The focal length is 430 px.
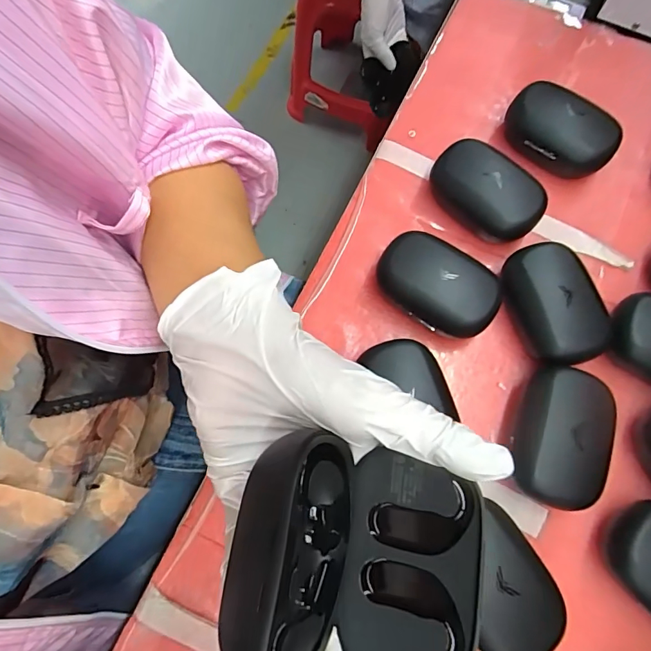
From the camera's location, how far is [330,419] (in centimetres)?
16.8

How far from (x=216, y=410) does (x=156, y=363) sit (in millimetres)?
117

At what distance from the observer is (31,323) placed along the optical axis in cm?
15.4

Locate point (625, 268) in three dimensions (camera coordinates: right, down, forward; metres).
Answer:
(0.229, -0.043, 0.330)

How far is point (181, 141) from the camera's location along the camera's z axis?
25.1cm

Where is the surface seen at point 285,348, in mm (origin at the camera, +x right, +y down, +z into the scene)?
(-16, 9, 174)

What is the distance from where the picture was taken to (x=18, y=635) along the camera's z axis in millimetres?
215

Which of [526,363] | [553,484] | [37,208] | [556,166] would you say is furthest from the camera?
[556,166]

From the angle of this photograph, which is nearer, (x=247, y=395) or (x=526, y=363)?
(x=247, y=395)

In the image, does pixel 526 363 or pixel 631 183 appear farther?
pixel 631 183

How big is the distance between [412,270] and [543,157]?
15.7cm

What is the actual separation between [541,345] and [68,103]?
292 millimetres

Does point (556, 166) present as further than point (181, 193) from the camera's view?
Yes

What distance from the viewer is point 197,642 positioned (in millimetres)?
256

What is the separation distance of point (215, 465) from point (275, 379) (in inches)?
2.07

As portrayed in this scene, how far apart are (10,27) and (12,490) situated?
175mm

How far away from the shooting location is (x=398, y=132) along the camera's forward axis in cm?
37.3

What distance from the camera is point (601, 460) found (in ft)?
0.841

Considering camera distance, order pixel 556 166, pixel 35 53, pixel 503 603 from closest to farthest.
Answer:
1. pixel 35 53
2. pixel 503 603
3. pixel 556 166

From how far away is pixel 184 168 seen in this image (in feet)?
0.797

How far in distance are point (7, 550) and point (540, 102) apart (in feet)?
1.440

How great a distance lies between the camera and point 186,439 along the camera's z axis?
13.45 inches

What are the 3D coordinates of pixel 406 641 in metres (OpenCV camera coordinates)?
(0.032, 0.123, 0.168)
